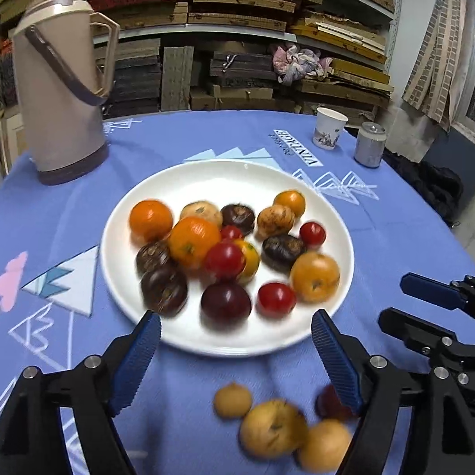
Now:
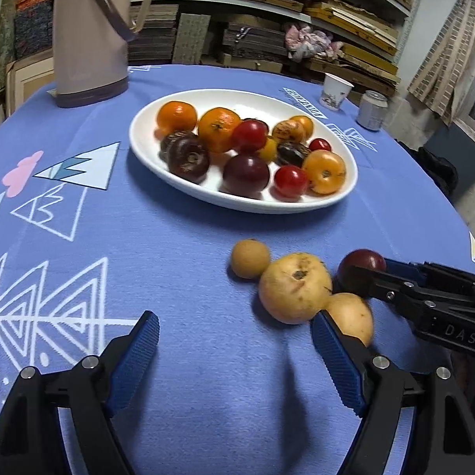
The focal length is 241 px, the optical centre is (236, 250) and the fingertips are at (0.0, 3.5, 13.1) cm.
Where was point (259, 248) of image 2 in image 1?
[239, 395]
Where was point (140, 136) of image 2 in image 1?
[113, 251]
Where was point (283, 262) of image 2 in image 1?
[261, 414]
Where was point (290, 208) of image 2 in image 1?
[271, 350]
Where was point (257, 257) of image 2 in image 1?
[238, 404]
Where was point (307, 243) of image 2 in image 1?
[293, 367]
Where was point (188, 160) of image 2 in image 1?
[162, 296]
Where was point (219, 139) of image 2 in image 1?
[194, 260]
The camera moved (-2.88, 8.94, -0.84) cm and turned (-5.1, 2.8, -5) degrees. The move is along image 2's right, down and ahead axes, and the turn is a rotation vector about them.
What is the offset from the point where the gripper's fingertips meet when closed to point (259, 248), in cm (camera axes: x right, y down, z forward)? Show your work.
Same point in image 1: (239, 395)
Lens distortion: too large to triangulate
Depth: about 16.0 cm
Right of the camera = (x - centre x) * depth / focal length = (259 - 236) * 16.0 / 241 = 1.5 cm
Down from the camera = (y - centre y) * depth / focal length = (248 - 250) * 16.0 / 241 = -0.1 cm
Offset = (right, down, depth) - fingertips = (1.5, -0.1, 16.0) - (0.0, 3.5, 13.1) = (1.5, -3.6, 2.9) cm
Between the fingers? no
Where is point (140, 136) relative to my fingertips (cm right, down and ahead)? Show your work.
Same point in image 1: (113, 251)
Lens distortion: too large to triangulate
Depth: about 21.2 cm
Right of the camera: about -9.9 cm
Down from the camera: about -11.6 cm
Offset = (right, down, depth) - fingertips = (-9.9, -11.6, 21.2) - (0.0, 3.5, 13.1) = (-9.9, -15.1, 8.1) cm
Between the fingers? no
